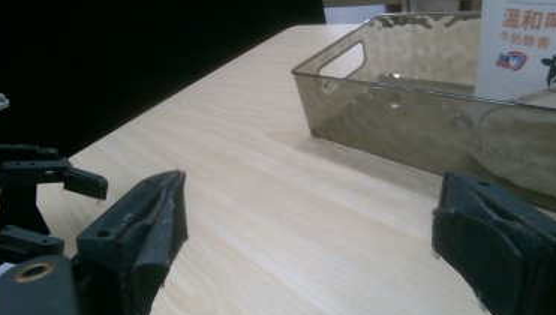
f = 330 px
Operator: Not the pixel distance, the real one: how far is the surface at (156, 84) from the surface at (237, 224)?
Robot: About 1185mm apart.
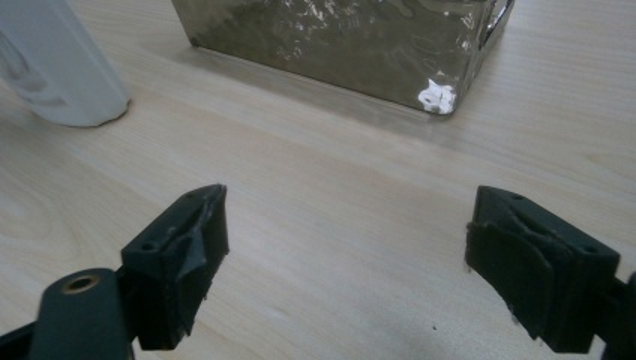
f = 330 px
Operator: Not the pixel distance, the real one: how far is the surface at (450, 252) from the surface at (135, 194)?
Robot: About 187mm apart.
